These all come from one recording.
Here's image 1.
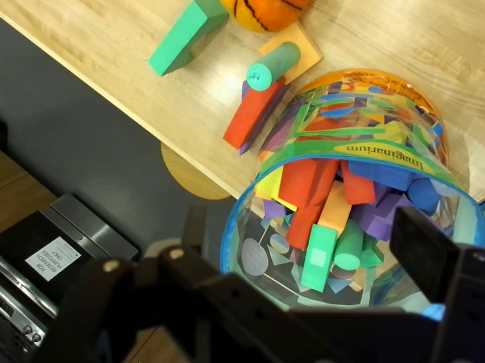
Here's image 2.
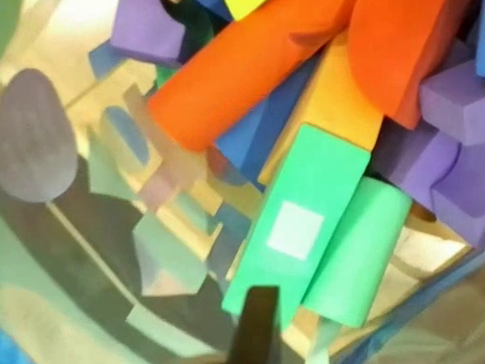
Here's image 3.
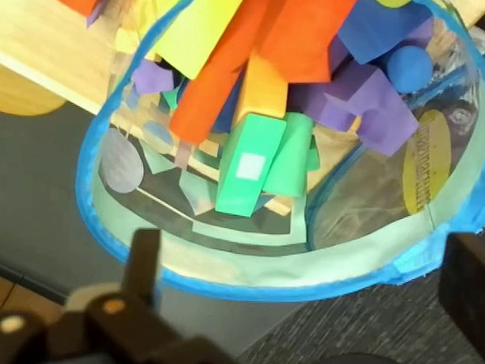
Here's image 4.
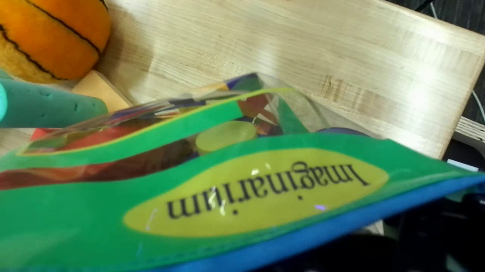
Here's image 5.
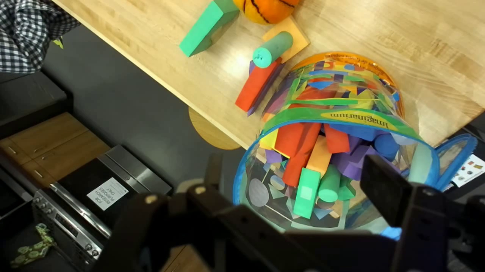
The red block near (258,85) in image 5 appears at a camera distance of 0.61m.
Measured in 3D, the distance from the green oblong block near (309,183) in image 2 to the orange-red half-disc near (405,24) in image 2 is 0.09m.
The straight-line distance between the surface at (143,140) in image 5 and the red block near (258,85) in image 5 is 2.29m.
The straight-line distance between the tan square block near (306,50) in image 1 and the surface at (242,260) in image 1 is 0.34m.
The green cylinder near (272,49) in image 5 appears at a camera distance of 0.50m.
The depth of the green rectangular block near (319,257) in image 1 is 0.57m.
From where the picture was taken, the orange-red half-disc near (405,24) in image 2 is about 0.31m away.
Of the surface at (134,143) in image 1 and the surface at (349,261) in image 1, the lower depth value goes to the surface at (349,261) in image 1.
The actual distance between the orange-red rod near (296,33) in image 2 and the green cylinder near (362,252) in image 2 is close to 0.12m.
